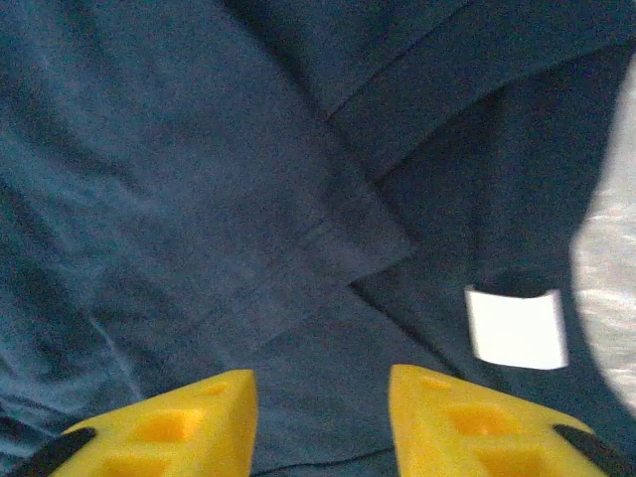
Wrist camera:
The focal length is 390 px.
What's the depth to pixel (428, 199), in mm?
116 mm
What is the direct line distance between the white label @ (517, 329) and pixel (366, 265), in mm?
53 mm
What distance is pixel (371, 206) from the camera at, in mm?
119 mm
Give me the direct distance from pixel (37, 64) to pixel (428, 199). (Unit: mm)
130 mm
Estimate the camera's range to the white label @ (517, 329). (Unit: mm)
126 mm
